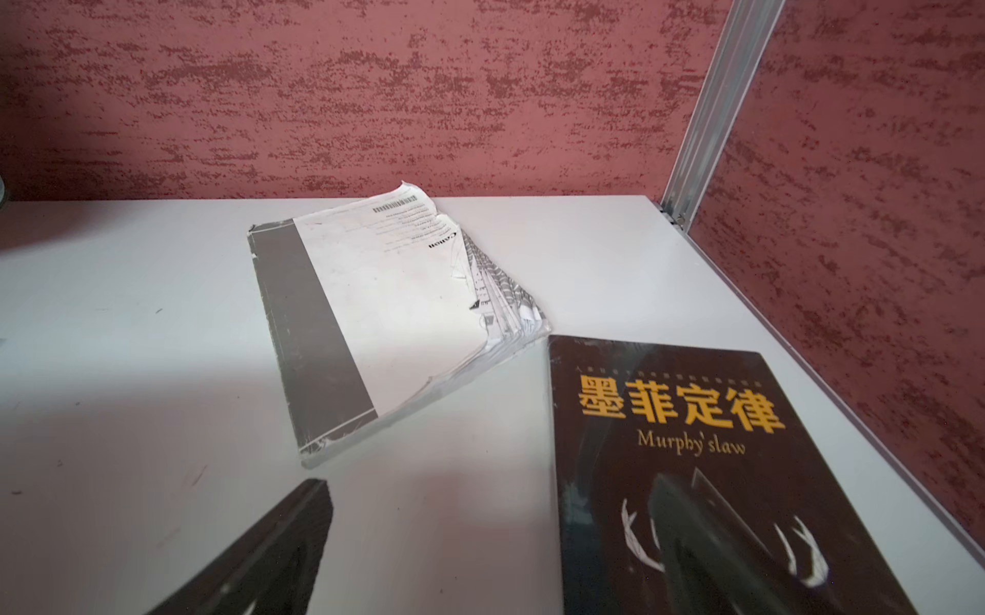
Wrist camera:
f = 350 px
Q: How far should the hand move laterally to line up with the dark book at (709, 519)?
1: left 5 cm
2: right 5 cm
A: 2
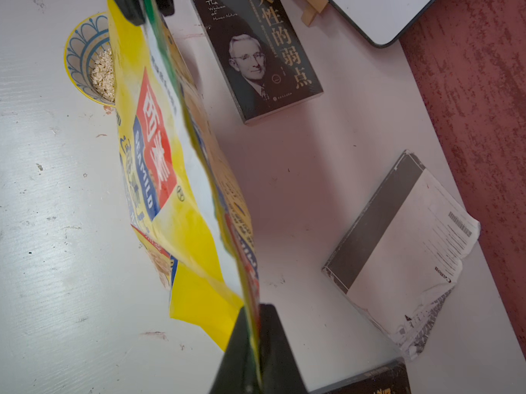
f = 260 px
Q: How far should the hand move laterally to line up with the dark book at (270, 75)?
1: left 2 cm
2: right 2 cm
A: 2
